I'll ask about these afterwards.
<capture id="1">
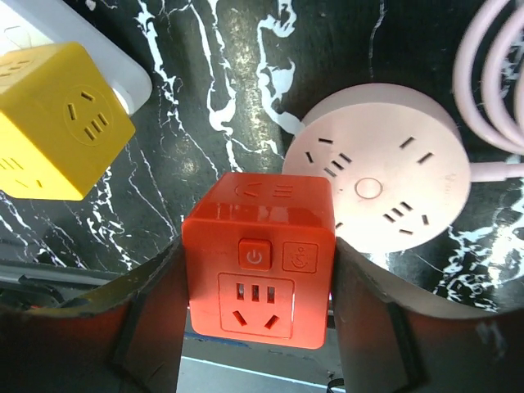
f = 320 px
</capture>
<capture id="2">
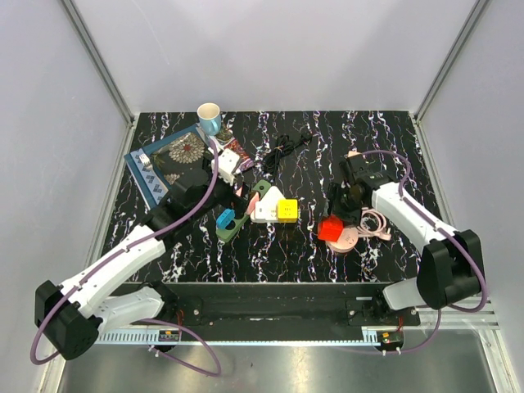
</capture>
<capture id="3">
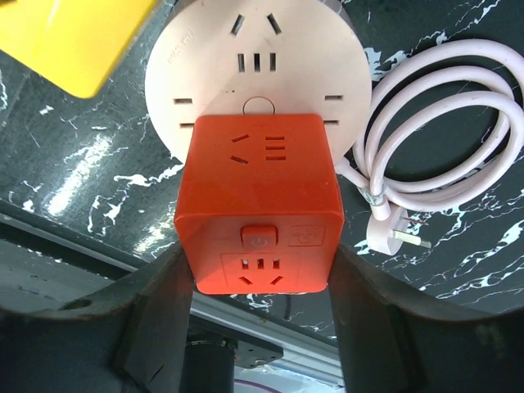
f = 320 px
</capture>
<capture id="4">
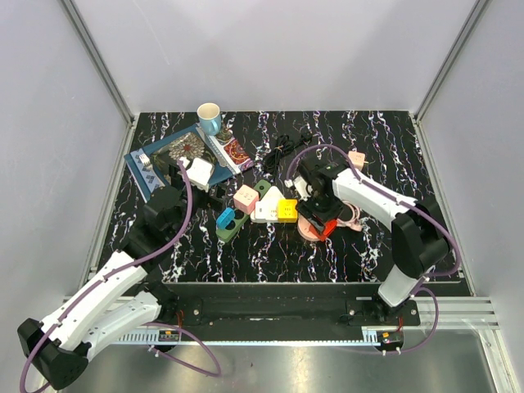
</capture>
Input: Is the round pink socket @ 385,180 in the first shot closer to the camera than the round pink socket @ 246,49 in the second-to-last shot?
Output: no
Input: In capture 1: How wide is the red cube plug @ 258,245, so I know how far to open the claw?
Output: around 2.2 inches
